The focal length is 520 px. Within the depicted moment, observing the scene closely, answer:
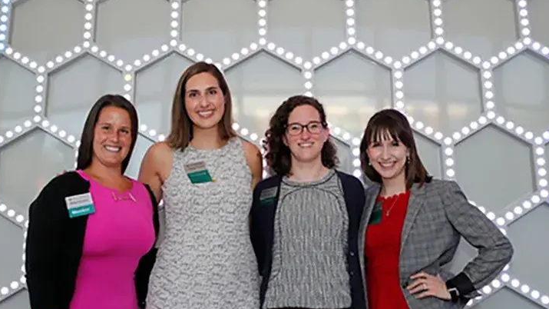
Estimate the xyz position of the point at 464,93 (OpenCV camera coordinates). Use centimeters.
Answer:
(59, -19, 163)

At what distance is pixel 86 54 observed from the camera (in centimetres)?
165

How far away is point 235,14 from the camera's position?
1668mm

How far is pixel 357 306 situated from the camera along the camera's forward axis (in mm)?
1198

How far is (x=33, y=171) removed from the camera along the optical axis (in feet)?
5.23

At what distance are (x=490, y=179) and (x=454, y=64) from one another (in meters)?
0.37

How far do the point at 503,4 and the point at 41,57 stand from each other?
1491 millimetres

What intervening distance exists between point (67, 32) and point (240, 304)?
1.04m

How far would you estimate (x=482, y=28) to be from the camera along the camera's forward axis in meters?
1.66

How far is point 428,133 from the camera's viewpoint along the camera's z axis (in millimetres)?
1602

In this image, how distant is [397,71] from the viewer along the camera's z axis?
1625 mm

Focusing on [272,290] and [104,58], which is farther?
[104,58]

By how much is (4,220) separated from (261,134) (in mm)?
826

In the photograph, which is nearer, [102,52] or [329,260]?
[329,260]

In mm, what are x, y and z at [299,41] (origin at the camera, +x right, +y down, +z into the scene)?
(78, -359, 1648)

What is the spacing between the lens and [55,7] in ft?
5.53

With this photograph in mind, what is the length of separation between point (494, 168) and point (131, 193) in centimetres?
107

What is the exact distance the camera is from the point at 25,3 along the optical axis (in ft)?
5.56

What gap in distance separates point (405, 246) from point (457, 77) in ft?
2.17

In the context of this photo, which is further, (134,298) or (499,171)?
(499,171)

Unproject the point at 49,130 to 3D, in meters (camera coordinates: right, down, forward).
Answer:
(-0.70, -0.07, 1.60)
